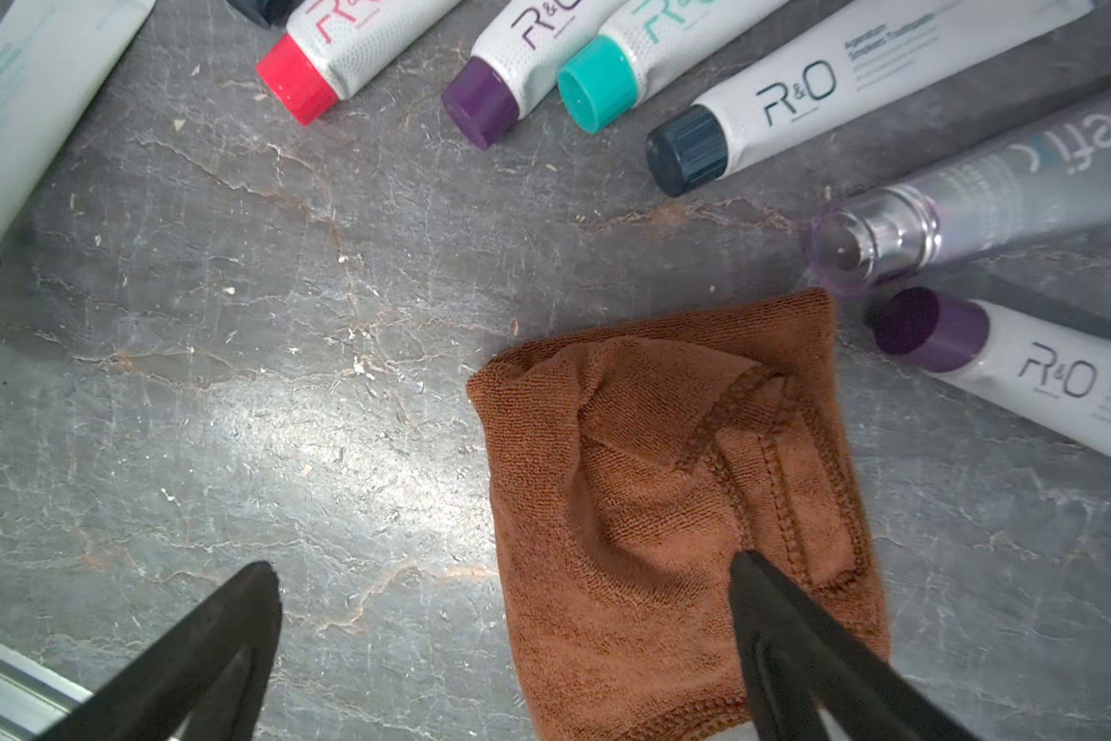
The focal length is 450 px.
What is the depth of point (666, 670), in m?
0.179
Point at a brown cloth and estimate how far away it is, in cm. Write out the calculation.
Location: (654, 483)
Edges: (497, 567), (863, 503)
Size in the image = sqrt((863 - 497)^2 + (567 - 503)^2) = 372 px
Real size: about 14.6 cm
Depth = focal length * real size / size in the image = 450 * 14.6 / 372 = 17.7 cm
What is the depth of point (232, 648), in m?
0.082
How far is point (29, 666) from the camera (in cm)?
24.5
